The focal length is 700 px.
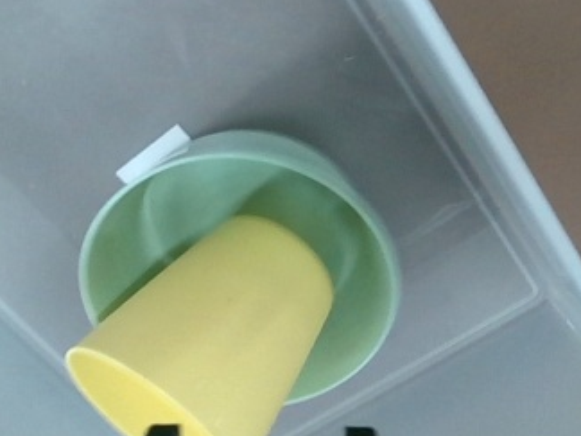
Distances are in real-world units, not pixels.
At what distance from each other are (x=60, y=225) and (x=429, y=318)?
0.587 ft

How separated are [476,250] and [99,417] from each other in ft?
0.685

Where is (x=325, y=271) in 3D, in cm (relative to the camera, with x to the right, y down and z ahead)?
(1.5, 2.3, 30.2)

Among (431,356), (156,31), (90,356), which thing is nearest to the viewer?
(90,356)

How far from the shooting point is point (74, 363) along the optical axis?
23.9 cm

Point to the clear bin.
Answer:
[477,124]

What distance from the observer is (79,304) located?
331mm

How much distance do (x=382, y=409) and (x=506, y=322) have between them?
7.7cm

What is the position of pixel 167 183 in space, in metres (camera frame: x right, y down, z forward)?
(-0.053, -0.015, 0.299)

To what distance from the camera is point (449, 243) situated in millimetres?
320

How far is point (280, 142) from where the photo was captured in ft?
0.929

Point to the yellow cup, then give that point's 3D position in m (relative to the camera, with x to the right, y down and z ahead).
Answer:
[214,340], at (-0.026, 0.042, 0.239)

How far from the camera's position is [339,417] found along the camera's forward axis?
14.43 inches

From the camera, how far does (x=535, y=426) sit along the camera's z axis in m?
0.296

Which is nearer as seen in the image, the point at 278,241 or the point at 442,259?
the point at 278,241

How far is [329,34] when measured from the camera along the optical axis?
27.4 cm

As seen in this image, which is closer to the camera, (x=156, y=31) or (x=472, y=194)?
(x=156, y=31)

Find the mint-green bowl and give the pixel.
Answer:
(346,212)

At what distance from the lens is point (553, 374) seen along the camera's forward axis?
0.305 meters

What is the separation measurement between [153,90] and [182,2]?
3.8 cm
